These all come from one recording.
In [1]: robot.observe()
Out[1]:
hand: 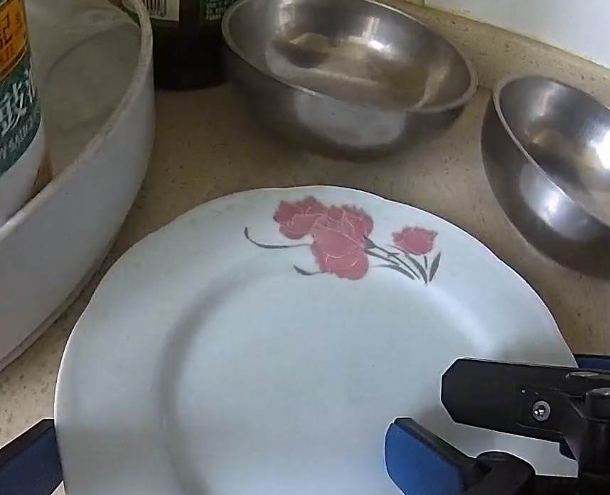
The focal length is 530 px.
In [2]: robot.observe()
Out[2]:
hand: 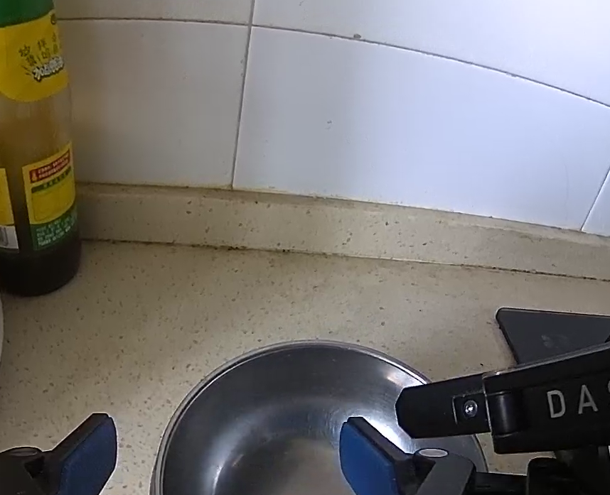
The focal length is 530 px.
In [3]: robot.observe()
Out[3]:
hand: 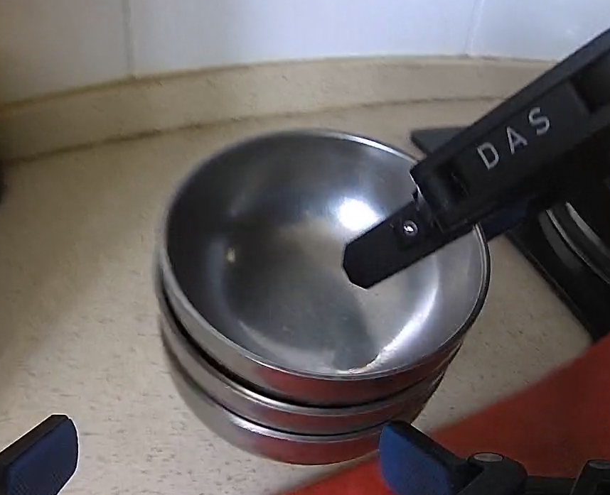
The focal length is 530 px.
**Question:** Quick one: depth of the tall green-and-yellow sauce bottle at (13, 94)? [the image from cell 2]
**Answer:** About 24.3 centimetres.

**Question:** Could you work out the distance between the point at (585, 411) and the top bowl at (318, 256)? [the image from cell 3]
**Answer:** My estimate is 17.1 centimetres.

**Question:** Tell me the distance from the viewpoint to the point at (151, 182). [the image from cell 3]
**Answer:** Estimated at 35.5 centimetres.

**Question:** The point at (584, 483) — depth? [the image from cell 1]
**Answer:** About 8.2 centimetres.

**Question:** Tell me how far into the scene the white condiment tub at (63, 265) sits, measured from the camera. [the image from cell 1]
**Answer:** 15.2 centimetres, roughly.

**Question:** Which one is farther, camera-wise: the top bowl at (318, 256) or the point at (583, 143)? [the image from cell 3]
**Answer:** That's the top bowl at (318, 256).

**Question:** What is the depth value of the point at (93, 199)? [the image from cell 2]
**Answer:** 36.6 centimetres.

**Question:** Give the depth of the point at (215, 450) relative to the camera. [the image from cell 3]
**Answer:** Roughly 21.8 centimetres from the viewpoint.

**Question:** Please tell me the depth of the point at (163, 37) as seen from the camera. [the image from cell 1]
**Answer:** Estimated at 24.6 centimetres.

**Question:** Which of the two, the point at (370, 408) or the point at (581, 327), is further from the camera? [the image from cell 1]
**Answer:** Farther: the point at (581, 327)

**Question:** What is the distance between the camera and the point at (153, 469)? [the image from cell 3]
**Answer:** Close to 20.6 centimetres.

